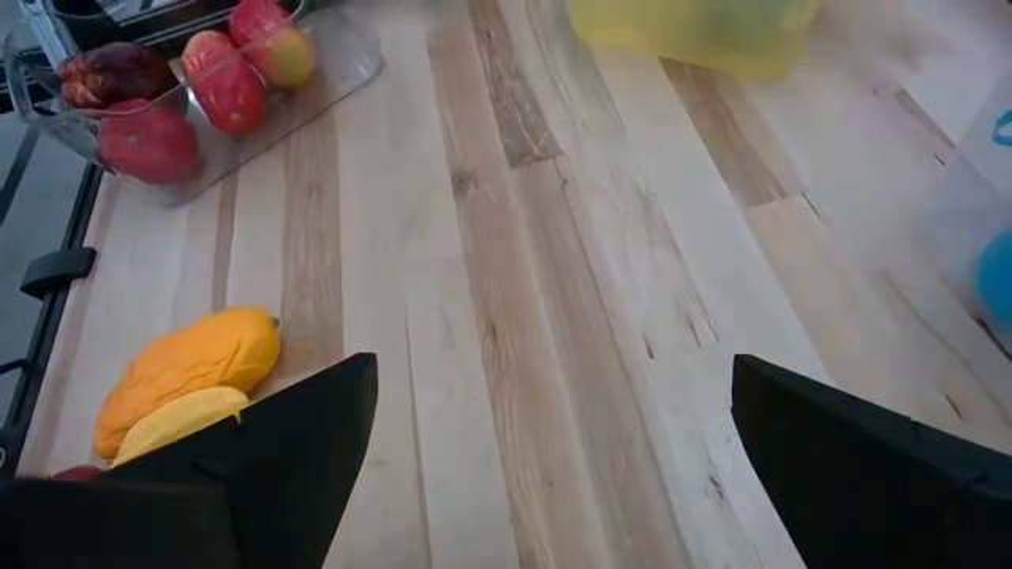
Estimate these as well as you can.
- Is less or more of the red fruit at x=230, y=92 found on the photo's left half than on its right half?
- more
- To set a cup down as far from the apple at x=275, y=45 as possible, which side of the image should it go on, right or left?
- right
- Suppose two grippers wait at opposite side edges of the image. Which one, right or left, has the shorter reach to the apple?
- left
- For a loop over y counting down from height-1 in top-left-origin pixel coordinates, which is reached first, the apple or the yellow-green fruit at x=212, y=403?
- the yellow-green fruit
